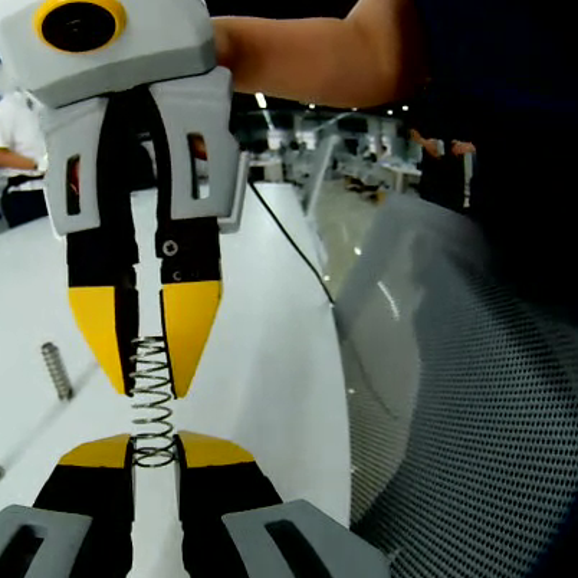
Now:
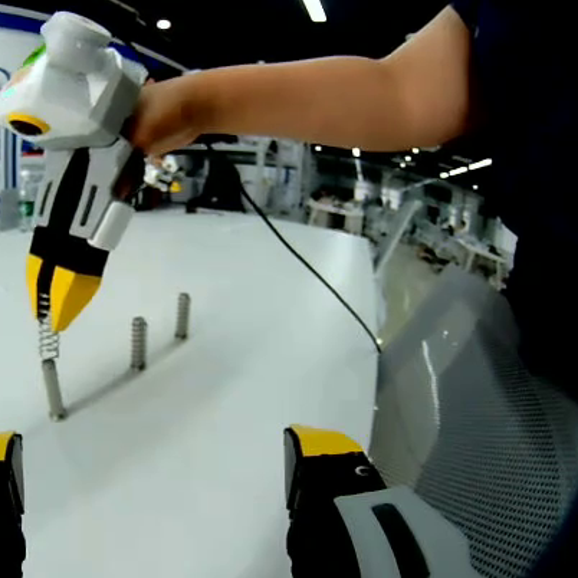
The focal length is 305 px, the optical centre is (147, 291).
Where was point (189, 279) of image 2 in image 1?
hidden
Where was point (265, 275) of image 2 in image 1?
hidden
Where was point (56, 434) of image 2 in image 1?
[2, 494]
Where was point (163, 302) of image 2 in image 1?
hidden
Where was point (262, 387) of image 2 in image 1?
[210, 379]
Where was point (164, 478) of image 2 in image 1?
hidden
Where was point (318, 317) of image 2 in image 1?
[256, 279]
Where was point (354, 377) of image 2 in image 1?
[311, 337]
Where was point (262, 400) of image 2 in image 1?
[213, 395]
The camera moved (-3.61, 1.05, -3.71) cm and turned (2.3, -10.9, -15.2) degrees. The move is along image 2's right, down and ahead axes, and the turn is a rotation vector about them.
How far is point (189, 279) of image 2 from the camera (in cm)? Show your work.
In image 1: hidden, so can't triangulate
Estimated depth: about 57.8 cm
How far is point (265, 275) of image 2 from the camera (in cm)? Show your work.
In image 1: hidden, so can't triangulate
Estimated depth: about 62.2 cm
